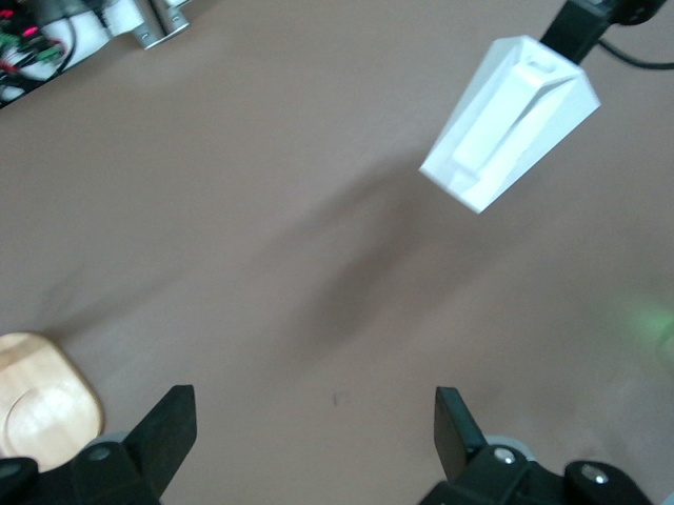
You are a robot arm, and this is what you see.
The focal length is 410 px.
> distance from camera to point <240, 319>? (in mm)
649
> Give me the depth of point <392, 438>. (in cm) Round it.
66
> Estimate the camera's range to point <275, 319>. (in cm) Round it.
66
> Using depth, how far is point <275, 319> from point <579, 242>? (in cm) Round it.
56
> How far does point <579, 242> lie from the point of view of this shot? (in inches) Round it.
29
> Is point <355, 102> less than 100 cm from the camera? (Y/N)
Y.
